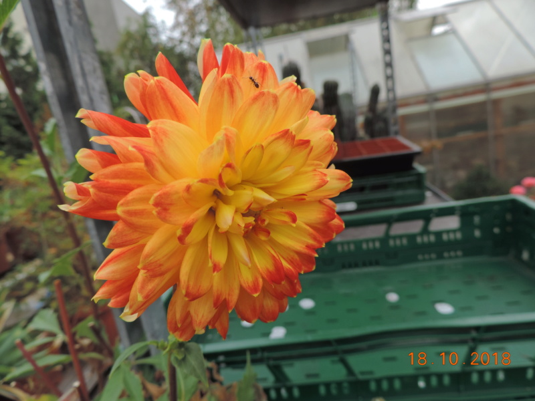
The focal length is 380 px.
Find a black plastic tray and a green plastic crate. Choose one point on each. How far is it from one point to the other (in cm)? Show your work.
Black plastic tray: pixel (376, 156), depth ≈ 135.2 cm
Green plastic crate: pixel (384, 190), depth ≈ 143.6 cm
Offset in the image plane ≈ 13.3 cm
Depth offset = 143.6 − 135.2 = 8.4 cm
Distance = √(offset in the image plane² + depth offset²) = √(13.3² + 8.4²) = 15.7 cm
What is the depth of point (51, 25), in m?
0.828
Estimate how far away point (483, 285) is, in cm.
109.2
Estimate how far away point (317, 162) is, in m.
0.672
